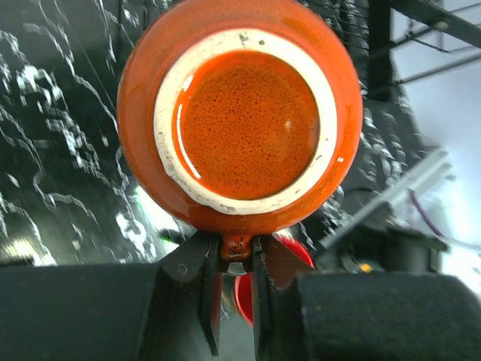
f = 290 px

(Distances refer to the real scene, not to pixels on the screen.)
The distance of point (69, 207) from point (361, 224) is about 45.3cm.
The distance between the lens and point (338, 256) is 49.0cm.
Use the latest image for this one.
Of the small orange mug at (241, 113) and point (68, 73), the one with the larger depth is point (68, 73).
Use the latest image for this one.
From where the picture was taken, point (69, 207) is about 33.5cm away.
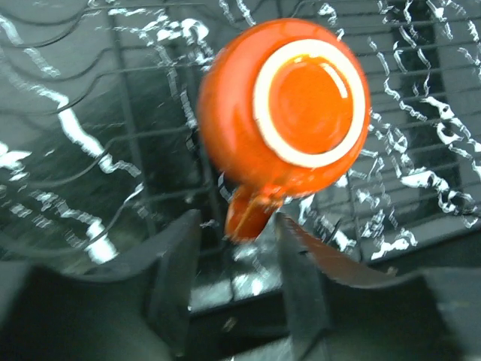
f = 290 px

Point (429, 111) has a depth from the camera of 24.0cm.
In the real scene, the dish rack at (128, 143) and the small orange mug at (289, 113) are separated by 10.9cm, point to point.
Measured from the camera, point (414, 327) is 3.9cm away.
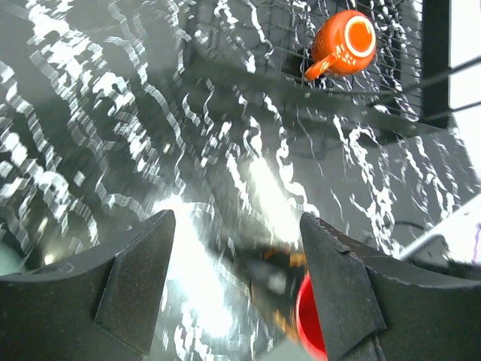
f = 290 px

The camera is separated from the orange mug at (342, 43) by 37.8cm.
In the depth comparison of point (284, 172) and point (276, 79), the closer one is point (276, 79).
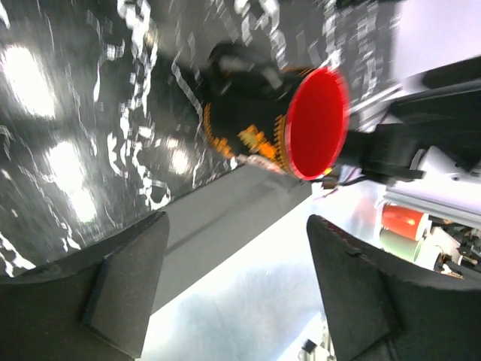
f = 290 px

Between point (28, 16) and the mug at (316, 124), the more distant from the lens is the mug at (316, 124).
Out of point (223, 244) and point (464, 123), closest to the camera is point (464, 123).
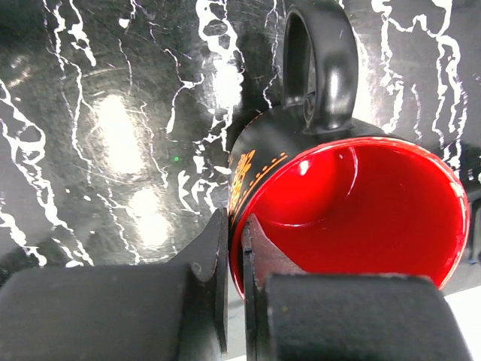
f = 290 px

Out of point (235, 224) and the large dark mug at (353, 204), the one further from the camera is the large dark mug at (353, 204).
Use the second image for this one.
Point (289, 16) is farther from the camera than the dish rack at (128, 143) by 2.9cm.
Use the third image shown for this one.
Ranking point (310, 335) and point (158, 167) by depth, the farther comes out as point (158, 167).
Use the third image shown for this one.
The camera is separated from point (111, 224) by 32.9cm.
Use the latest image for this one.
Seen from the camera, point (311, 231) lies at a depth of 19.9cm.
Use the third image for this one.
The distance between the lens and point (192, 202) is 36.5cm.
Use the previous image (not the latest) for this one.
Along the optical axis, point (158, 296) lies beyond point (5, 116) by 13.2cm.
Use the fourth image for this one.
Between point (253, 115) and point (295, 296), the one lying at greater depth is point (295, 296).
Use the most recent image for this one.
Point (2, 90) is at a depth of 20.0cm.
